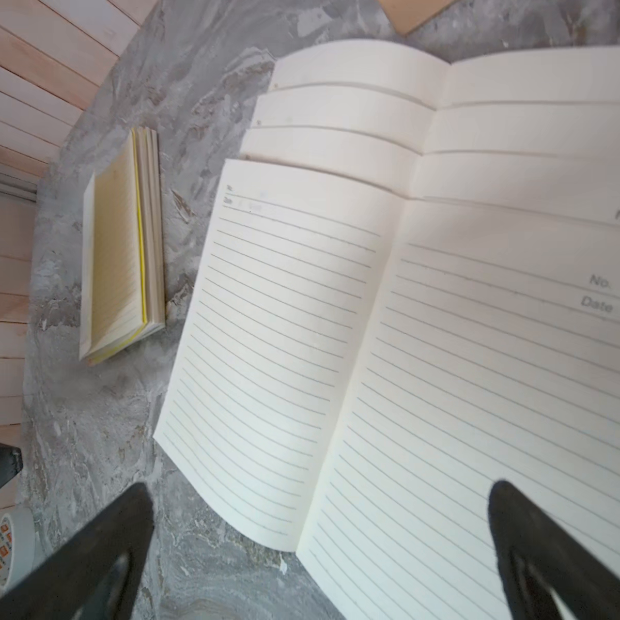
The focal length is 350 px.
Q: Keeping the notebook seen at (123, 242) where it is, which way must the tape roll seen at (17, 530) be moved to reach it, right or left?
A: Right.
Q: Relative to the photo, should the notebook be pushed down or up so it arrives at the tape roll?
A: Down.
